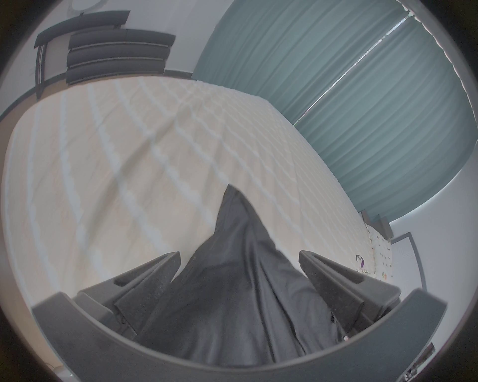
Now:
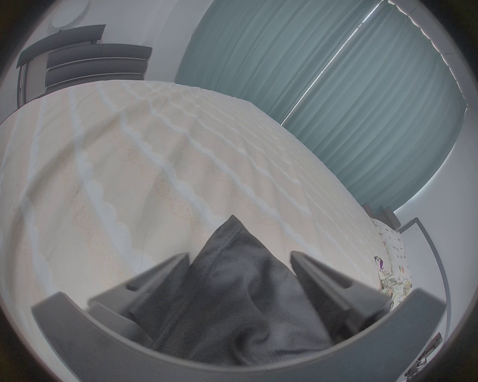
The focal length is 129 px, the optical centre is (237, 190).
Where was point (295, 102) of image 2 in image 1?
[309, 104]
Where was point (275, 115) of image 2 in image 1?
[289, 115]
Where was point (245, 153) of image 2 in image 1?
[258, 155]
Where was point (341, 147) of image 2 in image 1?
[347, 153]
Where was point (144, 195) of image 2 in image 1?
[203, 178]
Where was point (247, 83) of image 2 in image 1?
[266, 80]
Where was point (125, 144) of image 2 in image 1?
[184, 143]
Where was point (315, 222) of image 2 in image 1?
[301, 211]
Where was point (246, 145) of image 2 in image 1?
[259, 148]
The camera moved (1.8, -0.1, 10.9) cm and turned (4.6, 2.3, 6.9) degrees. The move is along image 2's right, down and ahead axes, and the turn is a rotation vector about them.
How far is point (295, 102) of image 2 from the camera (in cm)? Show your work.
In image 1: (309, 104)
Lens distortion: too large to triangulate
Depth ≈ 102.0 cm
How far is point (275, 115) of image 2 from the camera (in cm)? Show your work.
In image 1: (289, 115)
Lens distortion: too large to triangulate
Depth ≈ 117.4 cm
